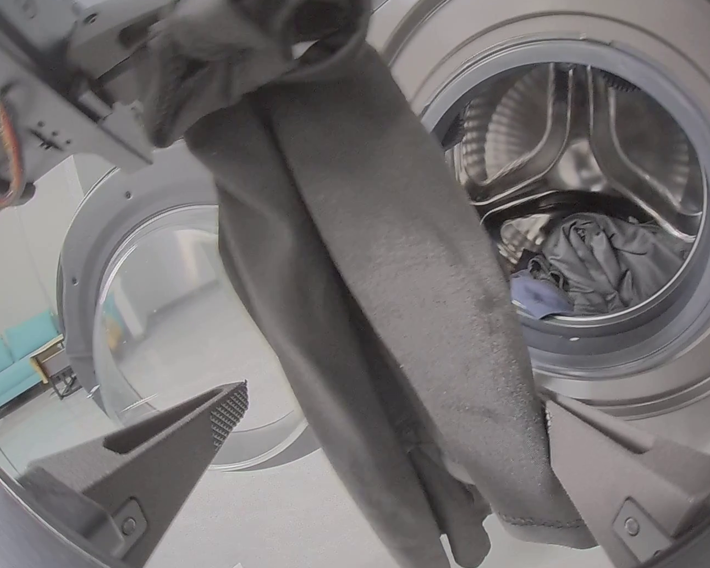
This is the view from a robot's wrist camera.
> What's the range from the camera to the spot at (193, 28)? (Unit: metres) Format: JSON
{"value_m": 0.053}
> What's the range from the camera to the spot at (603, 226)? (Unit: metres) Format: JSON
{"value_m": 0.326}
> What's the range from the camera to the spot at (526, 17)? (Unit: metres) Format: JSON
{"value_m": 0.134}
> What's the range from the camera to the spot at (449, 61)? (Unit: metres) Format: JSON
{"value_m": 0.198}
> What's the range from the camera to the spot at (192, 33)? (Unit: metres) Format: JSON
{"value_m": 0.055}
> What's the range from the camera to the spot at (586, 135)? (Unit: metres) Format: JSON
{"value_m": 0.324}
